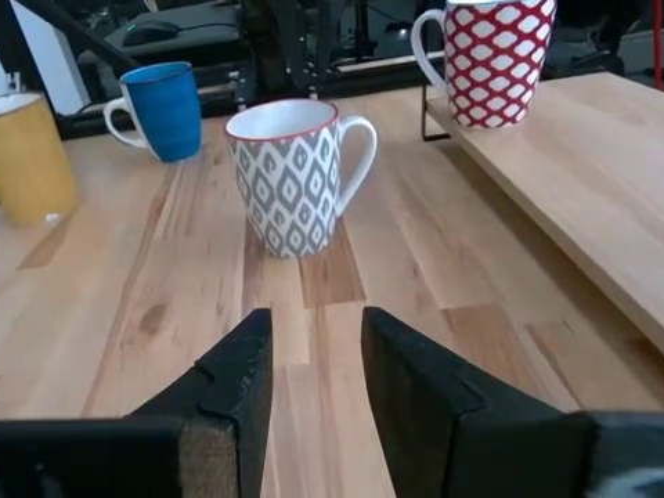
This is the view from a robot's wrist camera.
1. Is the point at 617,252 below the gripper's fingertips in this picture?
No.
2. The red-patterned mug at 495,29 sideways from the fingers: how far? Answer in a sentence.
Measured left/right from the fingertips, the red-patterned mug at 495,29 sits 15.9 cm right.
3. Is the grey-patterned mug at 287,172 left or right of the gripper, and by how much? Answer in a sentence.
For the fingers to line up with the grey-patterned mug at 287,172, the hand should shift 0.5 cm left.
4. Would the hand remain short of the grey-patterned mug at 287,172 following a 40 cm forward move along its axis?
no
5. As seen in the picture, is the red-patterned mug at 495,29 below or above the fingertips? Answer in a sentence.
The red-patterned mug at 495,29 appears above the fingertips in the picture.
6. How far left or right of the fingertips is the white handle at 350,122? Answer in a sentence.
The side-to-side move that centers the gripper on the white handle at 350,122 is 4.2 cm right.
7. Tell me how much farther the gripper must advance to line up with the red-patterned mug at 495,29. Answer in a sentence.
The axial distance from the jaws to the red-patterned mug at 495,29 is 29.3 cm.
